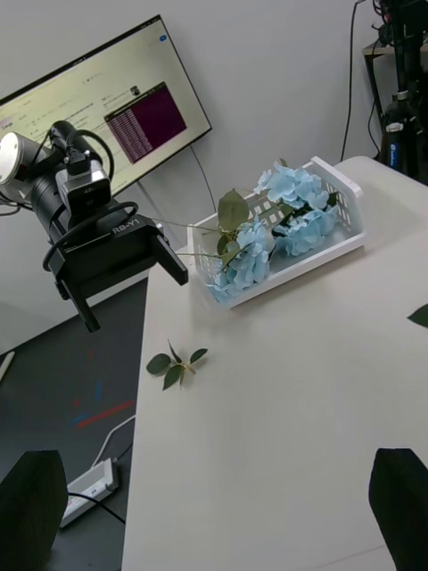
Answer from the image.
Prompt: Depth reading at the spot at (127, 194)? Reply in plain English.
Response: Along the camera's viewing axis, the spot at (127, 194) is 2.30 metres out.

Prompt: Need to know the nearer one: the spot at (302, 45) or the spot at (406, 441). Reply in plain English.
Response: Of the spot at (302, 45) and the spot at (406, 441), the lower depth value goes to the spot at (406, 441).

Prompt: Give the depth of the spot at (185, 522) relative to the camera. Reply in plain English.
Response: The estimated depth of the spot at (185, 522) from the camera is 0.46 metres.

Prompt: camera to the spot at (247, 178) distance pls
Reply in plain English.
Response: The spot at (247, 178) is at a depth of 2.38 metres.

